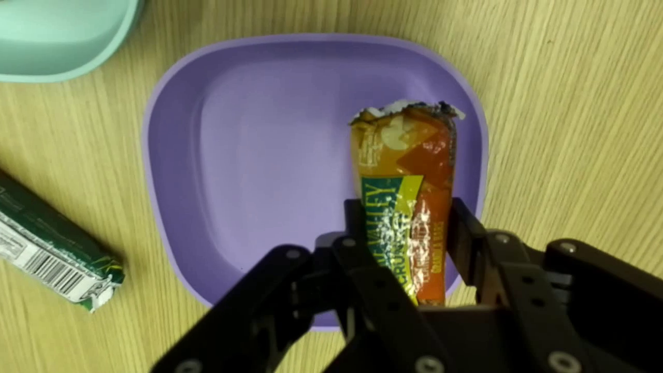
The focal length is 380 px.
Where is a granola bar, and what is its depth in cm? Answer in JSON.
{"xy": [401, 147], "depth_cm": 15.2}
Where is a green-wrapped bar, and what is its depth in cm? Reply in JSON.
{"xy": [54, 241], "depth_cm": 24.9}
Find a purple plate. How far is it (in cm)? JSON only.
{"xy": [269, 149], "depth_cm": 23.7}
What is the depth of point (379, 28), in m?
0.205
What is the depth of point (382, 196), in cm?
15.8
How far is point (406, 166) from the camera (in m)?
0.154
